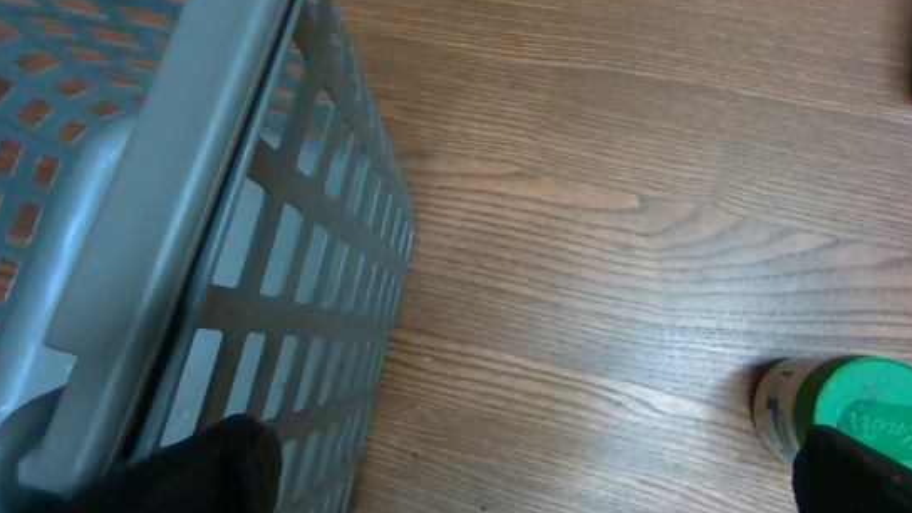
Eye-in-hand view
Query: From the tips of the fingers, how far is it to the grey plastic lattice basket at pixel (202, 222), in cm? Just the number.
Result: 6.5
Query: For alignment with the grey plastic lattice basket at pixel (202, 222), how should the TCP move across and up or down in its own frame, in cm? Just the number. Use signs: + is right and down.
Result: -5.0, -4.0
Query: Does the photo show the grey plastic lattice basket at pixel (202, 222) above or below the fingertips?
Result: above
